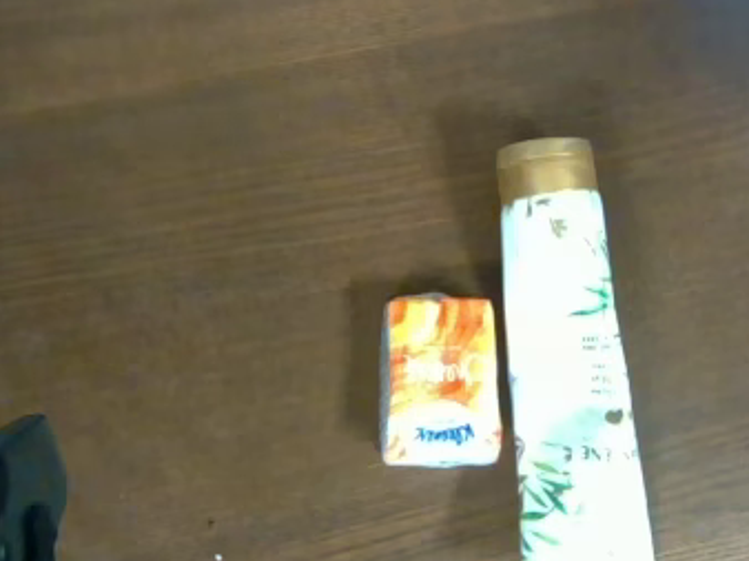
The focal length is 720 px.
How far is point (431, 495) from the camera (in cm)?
34.8
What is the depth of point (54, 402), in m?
0.357
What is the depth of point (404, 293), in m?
0.373
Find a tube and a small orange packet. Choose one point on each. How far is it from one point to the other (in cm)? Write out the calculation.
Tube: pixel (586, 531), depth: about 30.9 cm
Small orange packet: pixel (444, 431), depth: about 33.4 cm
Offset in the image plane: about 7.0 cm
Depth offset = 33.4 - 30.9 = 2.5 cm
Straight-line distance = sqrt(offset in the image plane^2 + depth offset^2) = sqrt(7.0^2 + 2.5^2) = 7.4 cm
